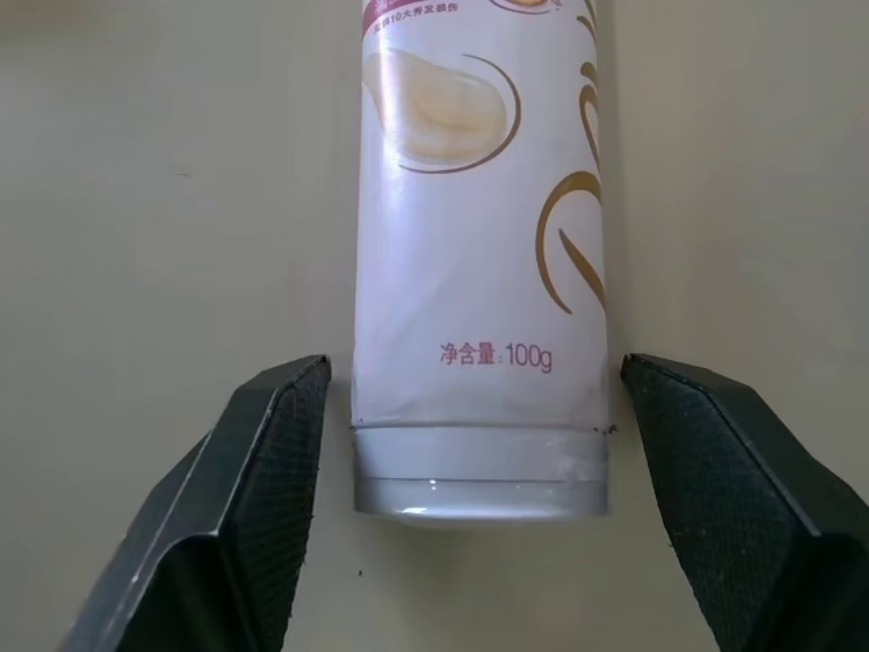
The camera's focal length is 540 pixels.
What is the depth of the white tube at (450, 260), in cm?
9.2
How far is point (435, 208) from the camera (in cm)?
8.7
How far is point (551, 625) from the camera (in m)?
0.092
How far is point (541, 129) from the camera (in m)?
0.090
